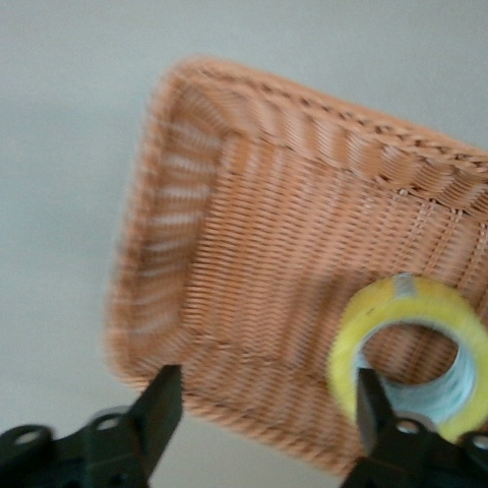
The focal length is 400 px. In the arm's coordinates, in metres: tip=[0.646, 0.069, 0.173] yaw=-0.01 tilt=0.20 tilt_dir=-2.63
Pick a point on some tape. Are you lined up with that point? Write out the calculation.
Tape: at (410, 301)
Where the gripper would land: (314, 288)
Error right in the picture ≈ 0.068 m
Error up in the picture ≈ 0.009 m (as if seen from straight overhead; perspective puts the point's pixel below the landing spot)
Picture right, in the arm's axes = (cos(yaw), sin(yaw)) = (cos(-0.01), sin(-0.01)) = (1.000, -0.010)
Picture up, in the arm's axes = (-sin(yaw), cos(yaw)) = (0.010, 1.000)
Move = error right × picture right + error up × picture up = 0.068 × (1.000, -0.010) + 0.009 × (0.010, 1.000) = (0.068, 0.008) m
Target = tip + move = (0.646, 0.069) + (0.068, 0.008) = (0.714, 0.077) m
Distance to move = √(0.068² + 0.008²) = 0.068 m
Lined up (within 0.02 m)? 0.068 ≥ 0.02, so no
